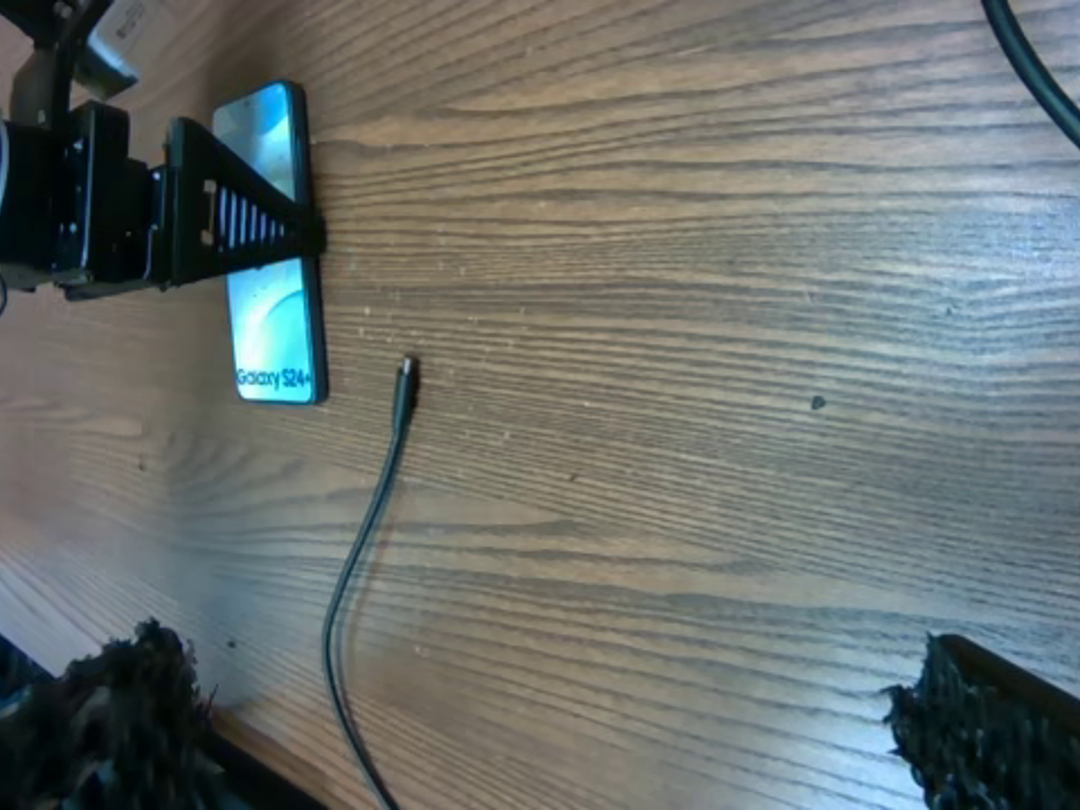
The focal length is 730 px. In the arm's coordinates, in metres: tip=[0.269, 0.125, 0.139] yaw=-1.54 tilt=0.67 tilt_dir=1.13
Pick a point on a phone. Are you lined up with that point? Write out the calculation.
Phone: pixel (262, 124)
Where the gripper would land, going straight down: (862, 461)
Offset right in the picture ≈ -0.296 m
Offset up in the picture ≈ 0.133 m
Picture right, in the arm's axes = (cos(yaw), sin(yaw)) = (cos(-1.54), sin(-1.54)) = (0.031, -1.000)
Picture up, in the arm's axes = (-sin(yaw), cos(yaw)) = (1.000, 0.031)
Move = offset right · picture right + offset up · picture up = -0.296 · (0.031, -1.000) + 0.133 · (1.000, 0.031) = (0.124, 0.300) m
Goal = tip + move = (0.269, 0.125) + (0.124, 0.300) = (0.393, 0.425) m
Distance to move = √(0.124² + 0.300²) = 0.325 m
Lined up (within 0.02 m)? 0.325 ≥ 0.02, so no
